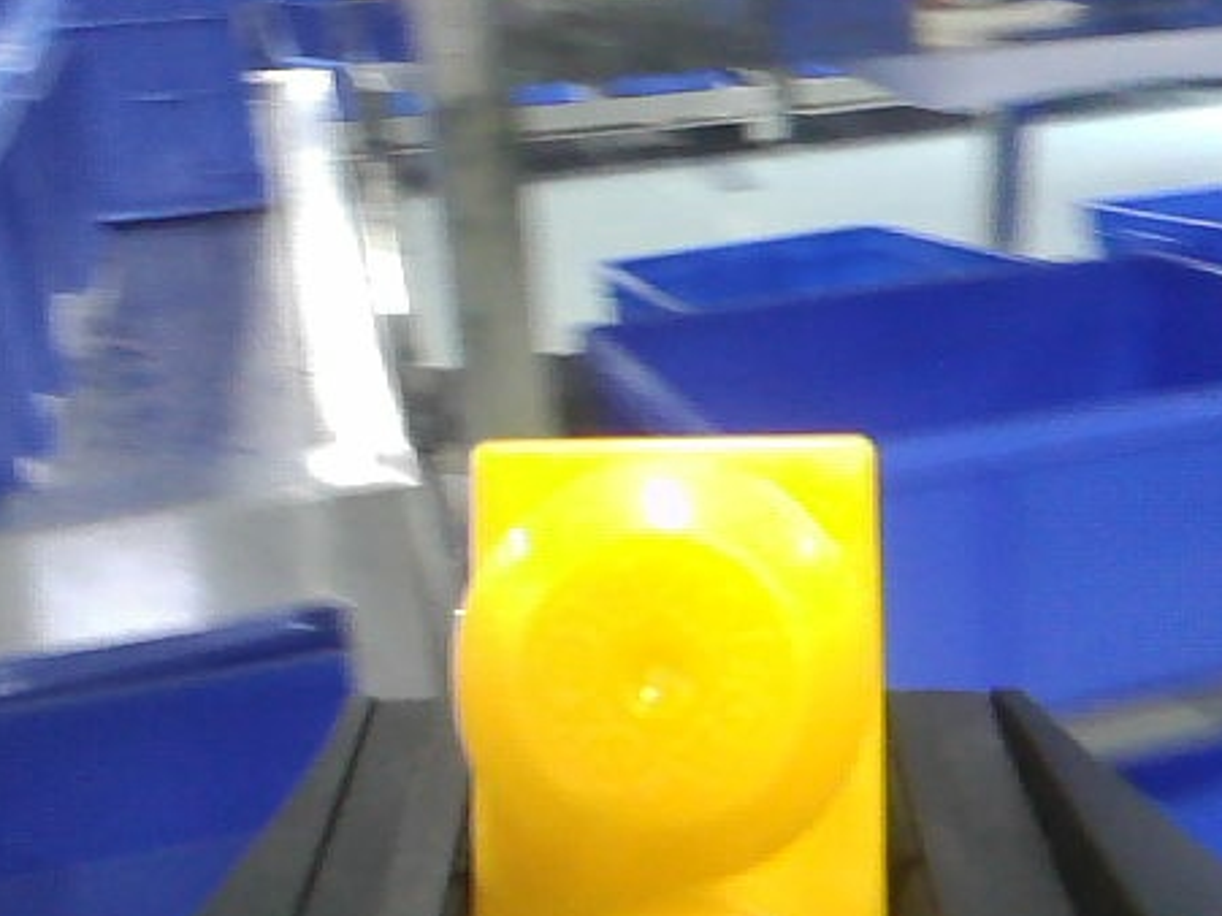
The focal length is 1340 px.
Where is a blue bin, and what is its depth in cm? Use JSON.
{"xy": [1036, 508], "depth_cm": 72.3}
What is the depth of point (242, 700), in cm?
103.6
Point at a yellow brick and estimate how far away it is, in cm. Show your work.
Pixel: (670, 640)
Opposite edges: (471, 786), (888, 781)
Size in pixels = √((888 − 471)² + (786 − 781)²) = 417 px
True size ≈ 2.9 cm
Depth = focal length × true size ÷ size in pixels = 1340 × 2.9 ÷ 417 = 9.3 cm
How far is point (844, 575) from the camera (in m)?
0.09
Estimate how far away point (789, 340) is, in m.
1.04
